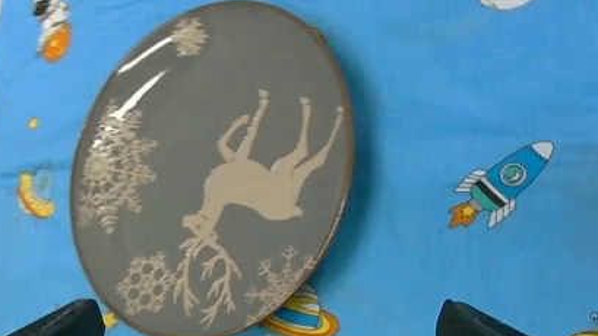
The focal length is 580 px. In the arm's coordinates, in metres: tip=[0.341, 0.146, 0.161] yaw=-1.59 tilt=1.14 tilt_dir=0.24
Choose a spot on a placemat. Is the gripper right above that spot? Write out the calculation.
Placemat: at (531, 37)
Where the gripper would land: (430, 332)
Gap right in the image ~ 0.060 m
Gap up in the image ~ 0.142 m
Image right, in the arm's axes = (cos(yaw), sin(yaw)) = (cos(-1.59), sin(-1.59)) = (-0.019, -1.000)
Image up, in the arm's axes = (-sin(yaw), cos(yaw)) = (1.000, -0.019)
Move = gap right * image right + gap up * image up = 0.060 * (-0.019, -1.000) + 0.142 * (1.000, -0.019) = (0.141, -0.063) m
Target = tip + move = (0.341, 0.146) + (0.141, -0.063) = (0.482, 0.083) m
Distance to move = sqrt(0.141**2 + (-0.063)**2) = 0.154 m
Lined up (within 0.02 m)? 0.154 >= 0.02, so no
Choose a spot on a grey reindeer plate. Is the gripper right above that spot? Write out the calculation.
Grey reindeer plate: at (214, 168)
Where the gripper would land: (430, 332)
Gap right in the image ~ -0.125 m
Gap up in the image ~ 0.105 m
Image right, in the arm's axes = (cos(yaw), sin(yaw)) = (cos(-1.59), sin(-1.59)) = (-0.019, -1.000)
Image up, in the arm's axes = (-sin(yaw), cos(yaw)) = (1.000, -0.019)
Move = gap right * image right + gap up * image up = -0.125 * (-0.019, -1.000) + 0.105 * (1.000, -0.019) = (0.107, 0.123) m
Target = tip + move = (0.341, 0.146) + (0.107, 0.123) = (0.448, 0.269) m
Distance to move = sqrt(0.107**2 + 0.123**2) = 0.163 m
Lined up (within 0.02 m)? 0.163 >= 0.02, so no
